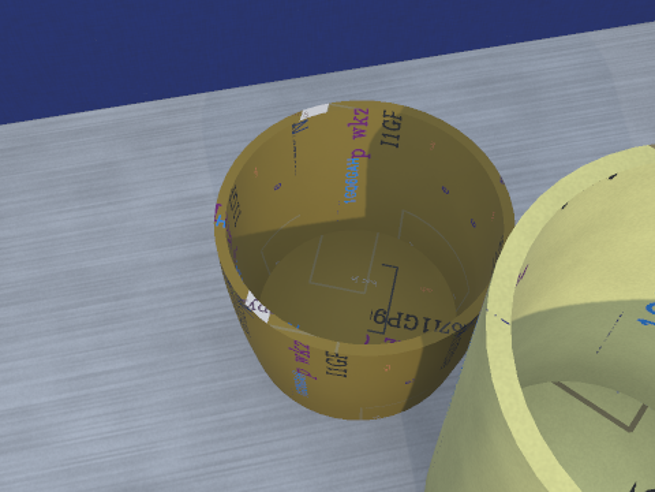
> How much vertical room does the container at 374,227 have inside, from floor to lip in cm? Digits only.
6.0
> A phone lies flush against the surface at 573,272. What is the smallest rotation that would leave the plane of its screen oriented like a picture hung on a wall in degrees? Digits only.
0
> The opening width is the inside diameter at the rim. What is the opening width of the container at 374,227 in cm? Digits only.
7.6
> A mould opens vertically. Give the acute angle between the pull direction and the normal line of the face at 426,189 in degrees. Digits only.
85
